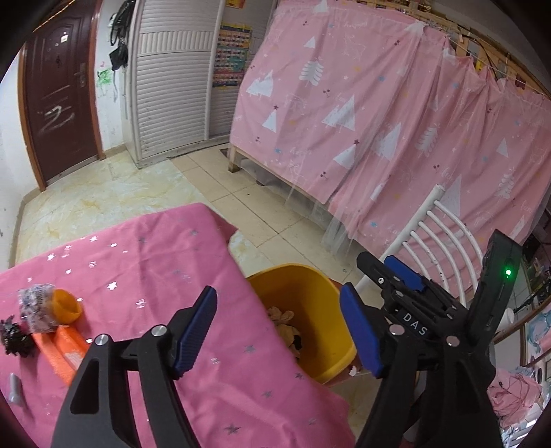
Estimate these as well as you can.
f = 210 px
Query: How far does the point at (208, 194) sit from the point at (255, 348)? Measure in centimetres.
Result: Around 144.7 centimetres.
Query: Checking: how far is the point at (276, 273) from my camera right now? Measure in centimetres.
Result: Depth: 40.7 centimetres.
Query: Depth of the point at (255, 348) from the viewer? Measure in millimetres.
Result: That's 191 millimetres.
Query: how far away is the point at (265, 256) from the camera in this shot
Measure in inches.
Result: 47.8 inches from the camera.
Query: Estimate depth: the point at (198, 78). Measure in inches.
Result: Somewhere near 54.2 inches.
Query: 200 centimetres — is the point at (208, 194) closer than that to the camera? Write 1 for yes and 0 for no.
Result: 1
